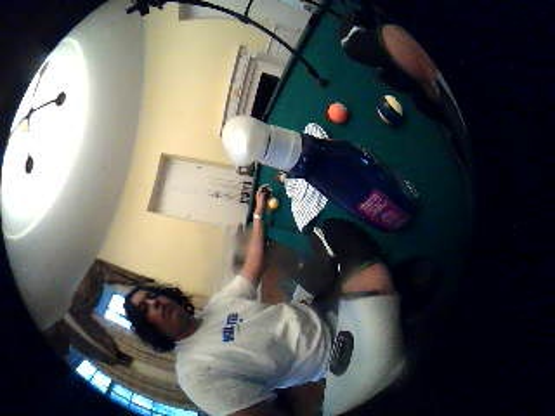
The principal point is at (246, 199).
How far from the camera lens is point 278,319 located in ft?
1.255

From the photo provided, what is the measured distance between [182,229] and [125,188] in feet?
6.489

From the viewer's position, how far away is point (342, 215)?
0.928 ft

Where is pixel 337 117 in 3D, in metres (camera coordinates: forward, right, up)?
(0.280, 0.246, 0.223)

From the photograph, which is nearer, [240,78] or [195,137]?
[240,78]

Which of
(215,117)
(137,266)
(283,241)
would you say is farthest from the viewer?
(215,117)

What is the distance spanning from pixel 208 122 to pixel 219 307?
3235mm

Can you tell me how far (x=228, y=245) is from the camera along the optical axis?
2.803 metres

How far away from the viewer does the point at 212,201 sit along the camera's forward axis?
10.526ft

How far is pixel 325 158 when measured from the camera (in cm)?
9.4

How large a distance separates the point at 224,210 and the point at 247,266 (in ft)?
8.602

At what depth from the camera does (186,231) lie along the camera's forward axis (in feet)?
8.960

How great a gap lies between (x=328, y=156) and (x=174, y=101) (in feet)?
11.758

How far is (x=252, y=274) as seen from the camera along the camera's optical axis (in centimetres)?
62.0

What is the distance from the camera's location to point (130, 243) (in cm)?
223.3

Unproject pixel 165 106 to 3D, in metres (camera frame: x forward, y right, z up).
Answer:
(2.382, -1.853, 2.143)

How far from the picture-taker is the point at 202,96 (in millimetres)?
2407

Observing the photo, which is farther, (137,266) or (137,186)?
(137,186)

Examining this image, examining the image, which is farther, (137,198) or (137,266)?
(137,198)

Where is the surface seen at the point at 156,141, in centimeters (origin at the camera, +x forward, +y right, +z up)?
(269.6, -215.1, 140.5)

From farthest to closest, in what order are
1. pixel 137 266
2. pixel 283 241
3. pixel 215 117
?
pixel 215 117 → pixel 137 266 → pixel 283 241

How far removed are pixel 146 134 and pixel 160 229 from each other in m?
2.328

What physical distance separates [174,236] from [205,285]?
1.199m
